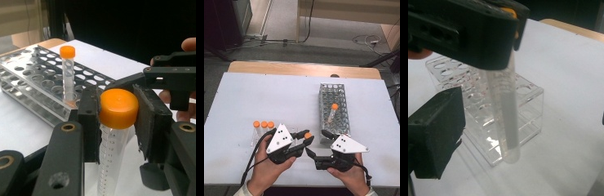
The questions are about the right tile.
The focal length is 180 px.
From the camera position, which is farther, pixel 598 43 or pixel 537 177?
pixel 598 43

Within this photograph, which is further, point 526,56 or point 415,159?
point 526,56

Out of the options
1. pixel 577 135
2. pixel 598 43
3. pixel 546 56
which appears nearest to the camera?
pixel 577 135

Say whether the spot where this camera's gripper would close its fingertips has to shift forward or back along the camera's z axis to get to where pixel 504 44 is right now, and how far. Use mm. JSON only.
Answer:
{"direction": "back", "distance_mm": 42}

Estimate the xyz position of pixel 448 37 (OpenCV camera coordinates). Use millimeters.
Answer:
(-22, -23, 71)

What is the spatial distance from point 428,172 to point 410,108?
25.7 centimetres

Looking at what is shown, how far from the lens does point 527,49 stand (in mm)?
425

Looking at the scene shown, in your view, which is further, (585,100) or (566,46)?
(566,46)

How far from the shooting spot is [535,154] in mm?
213

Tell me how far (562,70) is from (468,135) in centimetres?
21.8

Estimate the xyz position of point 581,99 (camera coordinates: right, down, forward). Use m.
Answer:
(0.122, 0.003, 0.277)

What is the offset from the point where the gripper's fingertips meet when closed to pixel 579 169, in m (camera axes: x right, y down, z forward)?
(0.065, 0.074, 0.082)

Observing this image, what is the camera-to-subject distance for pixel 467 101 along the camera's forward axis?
0.635 ft

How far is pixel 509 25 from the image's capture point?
0.215 ft

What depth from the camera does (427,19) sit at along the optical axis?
6.8 cm

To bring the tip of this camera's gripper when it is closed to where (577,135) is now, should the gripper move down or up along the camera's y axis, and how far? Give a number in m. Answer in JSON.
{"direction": "down", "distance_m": 0.044}

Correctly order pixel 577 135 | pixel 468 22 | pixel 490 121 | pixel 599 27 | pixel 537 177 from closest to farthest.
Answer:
pixel 468 22
pixel 490 121
pixel 537 177
pixel 577 135
pixel 599 27

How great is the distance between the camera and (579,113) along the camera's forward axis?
0.256 meters

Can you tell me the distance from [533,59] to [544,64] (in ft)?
0.104

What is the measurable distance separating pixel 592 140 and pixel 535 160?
78 mm

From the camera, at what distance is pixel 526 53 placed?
40.9 cm

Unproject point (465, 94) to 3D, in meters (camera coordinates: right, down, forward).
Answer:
(-0.045, -0.004, 0.204)

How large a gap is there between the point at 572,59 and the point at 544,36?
13.7 cm

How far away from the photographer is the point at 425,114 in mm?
70

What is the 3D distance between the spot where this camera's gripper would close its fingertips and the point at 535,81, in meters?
0.220

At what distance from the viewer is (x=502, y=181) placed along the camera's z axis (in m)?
0.192

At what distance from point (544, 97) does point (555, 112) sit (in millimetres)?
37
